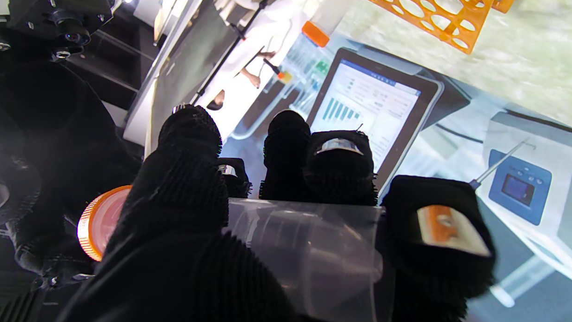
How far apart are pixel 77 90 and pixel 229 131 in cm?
98.2

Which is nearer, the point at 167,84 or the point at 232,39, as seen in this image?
the point at 232,39

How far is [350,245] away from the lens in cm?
7.5

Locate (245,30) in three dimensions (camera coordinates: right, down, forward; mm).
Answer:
(-229, -737, 1425)

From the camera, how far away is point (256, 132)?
41.14 inches

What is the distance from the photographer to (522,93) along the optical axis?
35.4 cm

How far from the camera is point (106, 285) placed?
5.1 centimetres

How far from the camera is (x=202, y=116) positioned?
101 millimetres

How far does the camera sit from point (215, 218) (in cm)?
7.0

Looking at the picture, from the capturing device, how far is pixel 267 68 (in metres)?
1.136

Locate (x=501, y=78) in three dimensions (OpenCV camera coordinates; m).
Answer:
(0.302, -0.115, 0.361)

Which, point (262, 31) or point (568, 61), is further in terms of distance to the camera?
point (262, 31)

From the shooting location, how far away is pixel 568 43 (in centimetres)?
22.3

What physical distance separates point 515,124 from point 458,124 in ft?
0.337

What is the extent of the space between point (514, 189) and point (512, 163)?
54mm

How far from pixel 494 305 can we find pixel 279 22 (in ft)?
4.059

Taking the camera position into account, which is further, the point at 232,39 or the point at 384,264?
the point at 232,39
